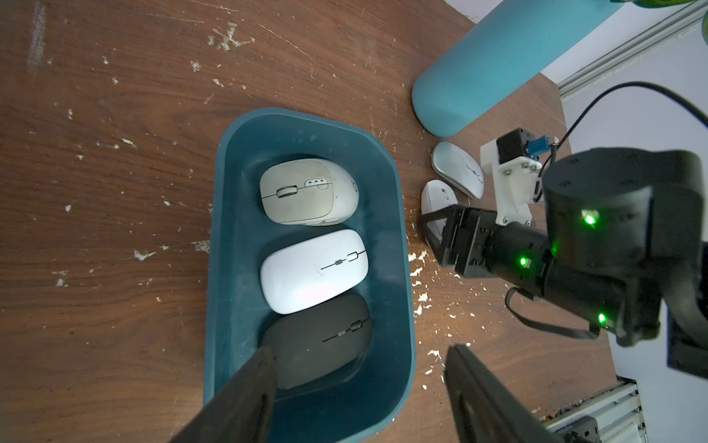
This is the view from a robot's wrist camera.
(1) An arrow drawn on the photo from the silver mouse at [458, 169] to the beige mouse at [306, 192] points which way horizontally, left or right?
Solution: left
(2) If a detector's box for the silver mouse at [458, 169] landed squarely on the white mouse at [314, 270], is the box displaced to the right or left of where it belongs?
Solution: left
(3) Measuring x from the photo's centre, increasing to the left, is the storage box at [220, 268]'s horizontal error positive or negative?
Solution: positive
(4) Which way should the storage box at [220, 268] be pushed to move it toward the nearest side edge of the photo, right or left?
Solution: left
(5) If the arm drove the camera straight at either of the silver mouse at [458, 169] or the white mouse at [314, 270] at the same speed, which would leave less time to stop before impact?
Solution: the white mouse
